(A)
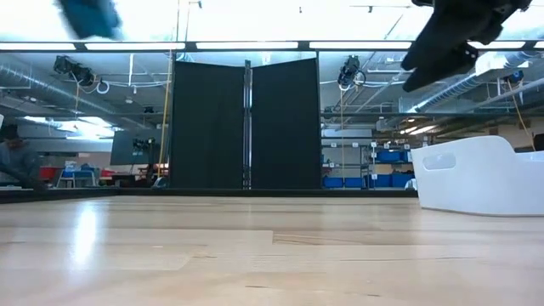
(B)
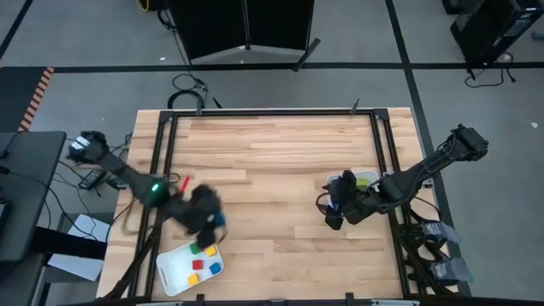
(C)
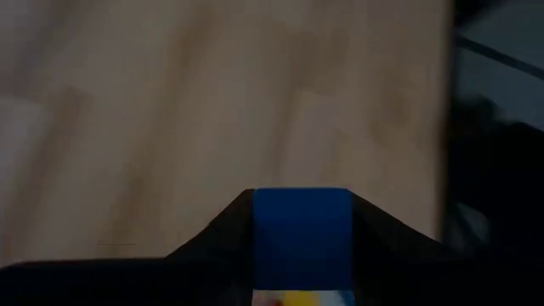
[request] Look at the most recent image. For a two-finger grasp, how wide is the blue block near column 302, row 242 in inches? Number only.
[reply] 1.1
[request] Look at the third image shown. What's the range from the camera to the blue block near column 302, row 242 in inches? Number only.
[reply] 3.0
